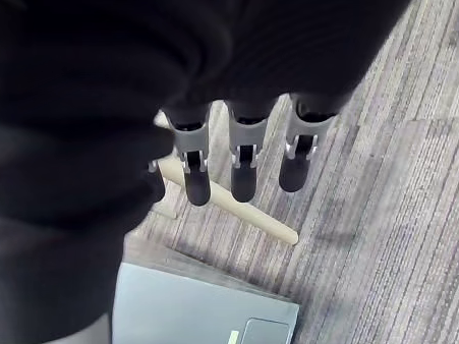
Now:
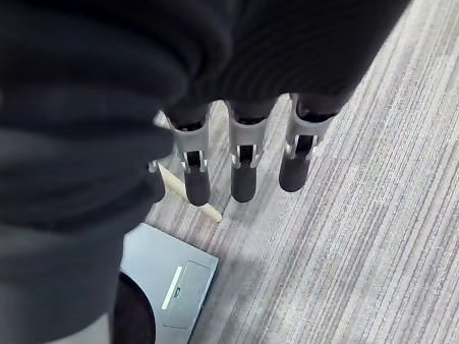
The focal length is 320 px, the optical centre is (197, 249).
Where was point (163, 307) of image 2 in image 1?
out of view
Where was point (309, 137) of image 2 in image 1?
on the gripper
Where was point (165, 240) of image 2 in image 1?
[201, 294]
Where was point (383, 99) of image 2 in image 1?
out of view
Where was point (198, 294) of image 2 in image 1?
out of view
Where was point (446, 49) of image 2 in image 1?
out of view
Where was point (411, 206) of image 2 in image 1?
out of view
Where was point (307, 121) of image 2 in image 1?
on the gripper
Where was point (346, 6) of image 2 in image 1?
on the gripper
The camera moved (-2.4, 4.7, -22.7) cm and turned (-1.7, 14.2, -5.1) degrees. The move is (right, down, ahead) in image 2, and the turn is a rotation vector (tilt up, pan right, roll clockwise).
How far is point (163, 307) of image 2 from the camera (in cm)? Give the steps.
In image 1: out of view, so can't triangulate
Estimated depth ~ 57.1 cm
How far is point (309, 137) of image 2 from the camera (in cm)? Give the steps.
In image 1: it moves with the camera, so can't triangulate
Estimated depth ~ 13.9 cm
